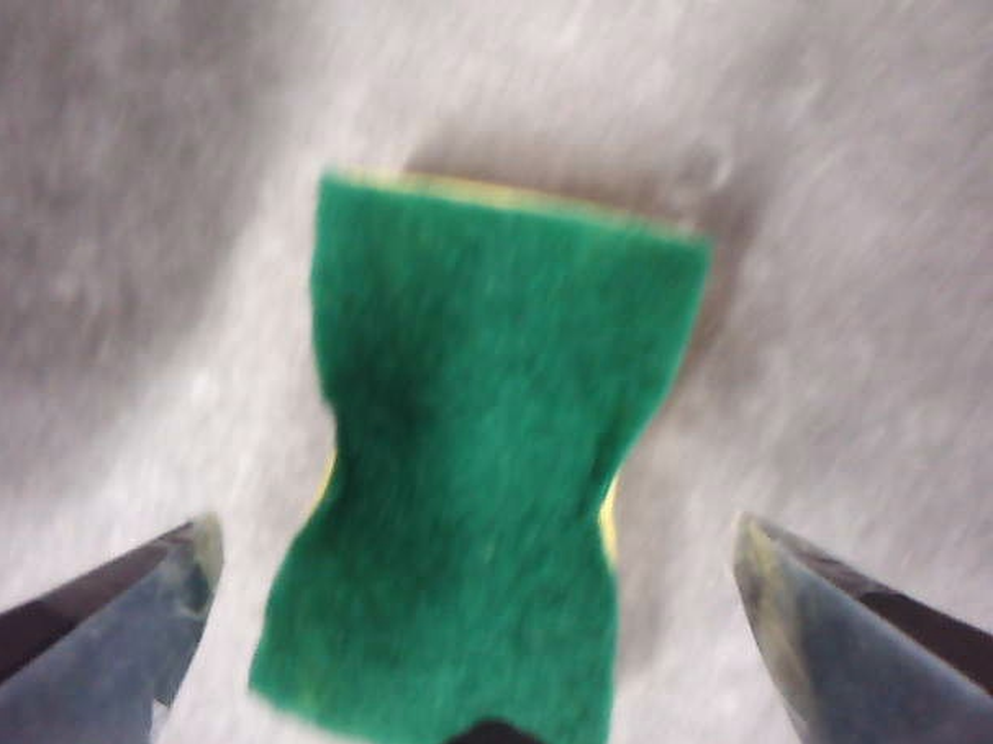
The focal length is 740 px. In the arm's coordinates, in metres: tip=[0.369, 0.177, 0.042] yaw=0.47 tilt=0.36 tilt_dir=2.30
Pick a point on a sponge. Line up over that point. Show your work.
Sponge: at (498, 328)
Going straight down, the gripper lands at: (491, 508)
Gap right in the image ≈ 0.004 m
Gap up in the image ≈ 0.036 m
Image right, in the arm's axes = (cos(yaw), sin(yaw)) = (cos(0.47), sin(0.47)) = (0.892, 0.453)
Image up, in the arm's axes = (-sin(yaw), cos(yaw)) = (-0.453, 0.892)
Move = gap right × image right + gap up × image up = 0.004 × (0.892, 0.453) + 0.036 × (-0.453, 0.892) = (-0.013, 0.034) m
Target = tip + move = (0.369, 0.177) + (-0.013, 0.034) = (0.356, 0.211) m
Distance to move = √((-0.013)² + 0.034²) = 0.036 m
Lined up before the move (within 0.02 m)? 0.036 ≥ 0.02, so no
